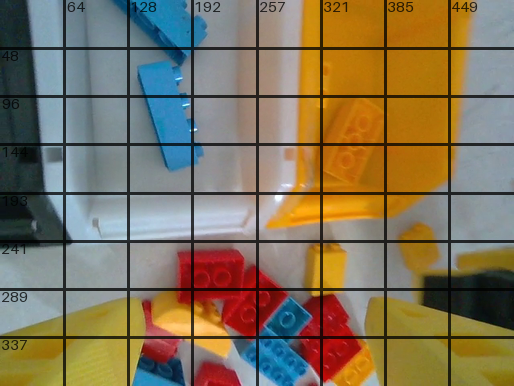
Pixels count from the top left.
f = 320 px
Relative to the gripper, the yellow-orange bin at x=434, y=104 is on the right.
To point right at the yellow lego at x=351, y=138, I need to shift 0.08 metres to the right and 0.00 metres up.
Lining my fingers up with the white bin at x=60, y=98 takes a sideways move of 0.08 metres to the left.
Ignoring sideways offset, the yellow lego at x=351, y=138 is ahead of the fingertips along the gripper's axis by 0.17 metres.
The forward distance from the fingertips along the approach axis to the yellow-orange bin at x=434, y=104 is 0.15 metres.
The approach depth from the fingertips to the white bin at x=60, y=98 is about 0.07 metres.
